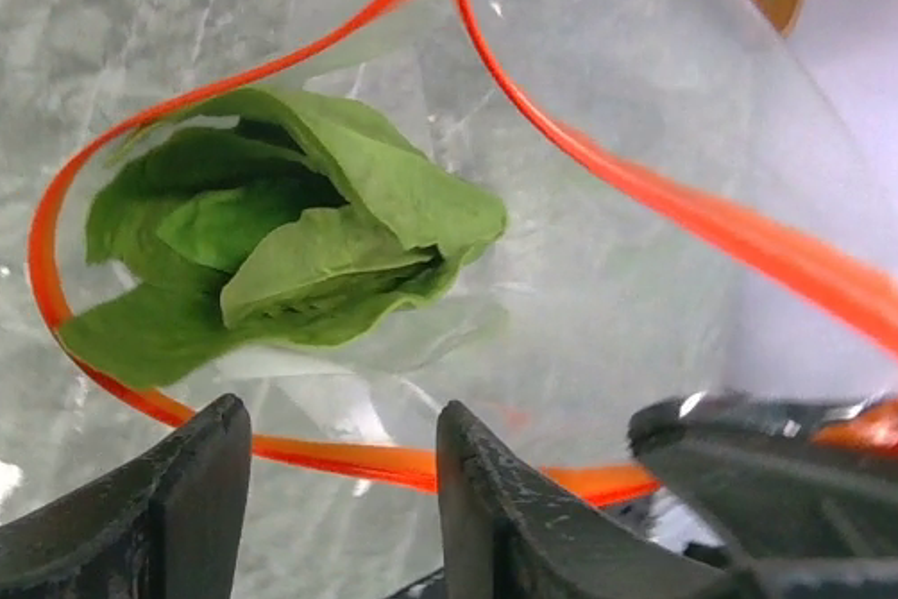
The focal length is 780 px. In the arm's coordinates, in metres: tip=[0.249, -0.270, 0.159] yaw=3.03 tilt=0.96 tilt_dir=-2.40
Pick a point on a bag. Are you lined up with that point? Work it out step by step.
Bag: pixel (528, 18)
Going straight down, the gripper lands at: (42, 294)
Gap right in the image ~ 0.255 m
Gap up in the image ~ 0.114 m
Image right, in the arm's axes = (cos(yaw), sin(yaw)) = (cos(3.03), sin(3.03)) = (-0.994, 0.111)
Image up, in the arm's axes = (-sin(yaw), cos(yaw)) = (-0.111, -0.994)
Move = gap right * image right + gap up * image up = 0.255 * (-0.994, 0.111) + 0.114 * (-0.111, -0.994) = (-0.266, -0.085) m
Goal = tip + move = (0.249, -0.270) + (-0.266, -0.085) = (-0.017, -0.355) m
Distance to move = sqrt((-0.266)**2 + (-0.085)**2) = 0.279 m
Lined up (within 0.02 m)? 0.279 >= 0.02, so no
